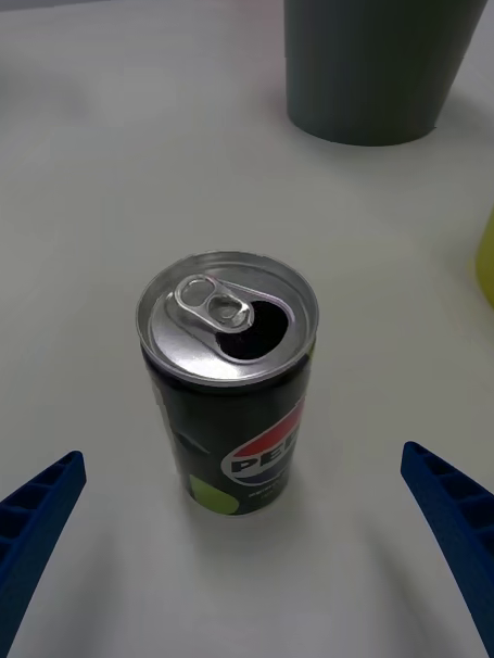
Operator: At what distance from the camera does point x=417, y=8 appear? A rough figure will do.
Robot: 320 millimeters
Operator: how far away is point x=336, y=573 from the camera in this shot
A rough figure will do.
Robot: 164 millimeters
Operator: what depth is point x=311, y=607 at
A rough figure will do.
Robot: 155 millimeters
